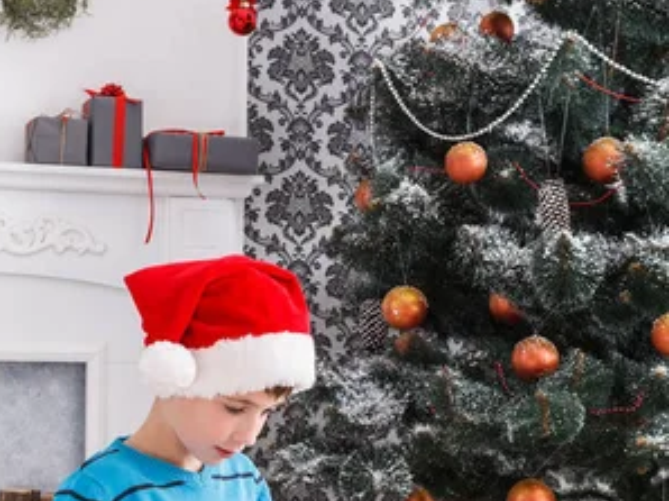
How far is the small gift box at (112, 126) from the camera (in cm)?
417.6
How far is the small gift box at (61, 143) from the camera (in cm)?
413.7
